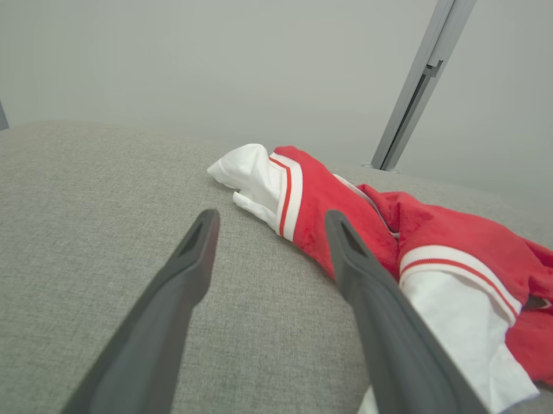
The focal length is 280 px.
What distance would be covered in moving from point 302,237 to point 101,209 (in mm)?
166

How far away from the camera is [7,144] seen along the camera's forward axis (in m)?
0.306

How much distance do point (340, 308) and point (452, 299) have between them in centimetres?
7.0

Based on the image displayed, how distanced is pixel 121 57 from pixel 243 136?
31.5 centimetres

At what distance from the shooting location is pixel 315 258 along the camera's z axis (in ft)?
0.700

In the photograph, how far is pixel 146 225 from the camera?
225mm

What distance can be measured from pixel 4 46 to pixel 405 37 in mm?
889

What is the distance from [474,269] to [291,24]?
22.30 inches

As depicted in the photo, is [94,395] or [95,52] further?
[95,52]

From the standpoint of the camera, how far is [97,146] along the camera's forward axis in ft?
1.071

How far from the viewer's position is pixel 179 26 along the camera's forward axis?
0.560 m

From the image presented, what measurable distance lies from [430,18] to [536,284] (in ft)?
1.834

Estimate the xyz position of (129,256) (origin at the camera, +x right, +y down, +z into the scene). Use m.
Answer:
(-0.103, 0.034, 0.199)

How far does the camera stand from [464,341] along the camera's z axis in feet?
0.455

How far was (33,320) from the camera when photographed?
0.154 meters

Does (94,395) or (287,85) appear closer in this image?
(94,395)

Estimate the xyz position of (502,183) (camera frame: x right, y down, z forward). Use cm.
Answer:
(59.8, -6.3, 71.7)

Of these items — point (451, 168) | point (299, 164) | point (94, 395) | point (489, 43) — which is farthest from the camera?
point (451, 168)

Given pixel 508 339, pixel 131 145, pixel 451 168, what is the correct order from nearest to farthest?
pixel 508 339
pixel 131 145
pixel 451 168

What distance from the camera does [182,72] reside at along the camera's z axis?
2.018ft

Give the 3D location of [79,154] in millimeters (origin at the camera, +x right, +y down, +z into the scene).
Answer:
(-214, -57, 302)

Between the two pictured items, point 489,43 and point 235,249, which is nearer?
point 235,249

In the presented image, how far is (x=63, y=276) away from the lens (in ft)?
0.584
